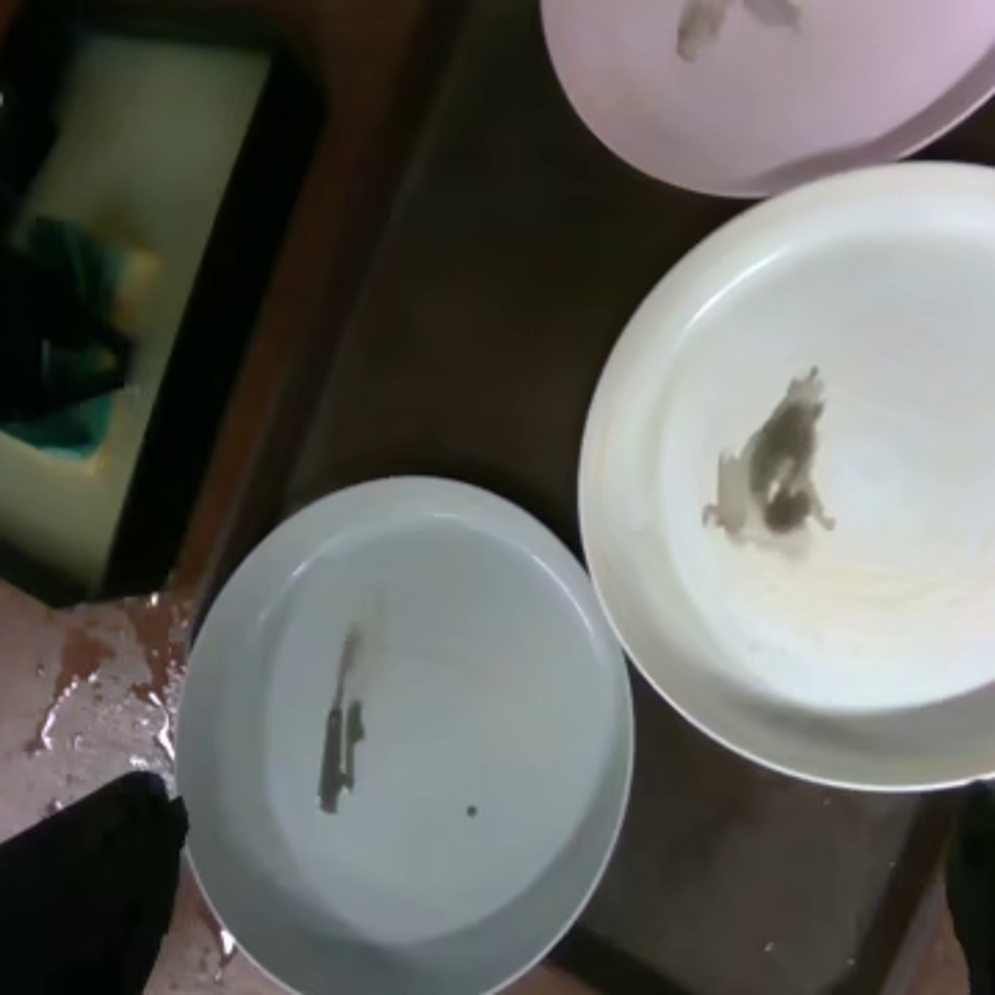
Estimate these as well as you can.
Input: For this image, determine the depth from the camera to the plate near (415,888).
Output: 34.0 cm
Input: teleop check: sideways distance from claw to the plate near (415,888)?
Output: 5.5 cm left
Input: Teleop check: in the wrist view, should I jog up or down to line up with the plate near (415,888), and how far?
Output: 20.7 cm down
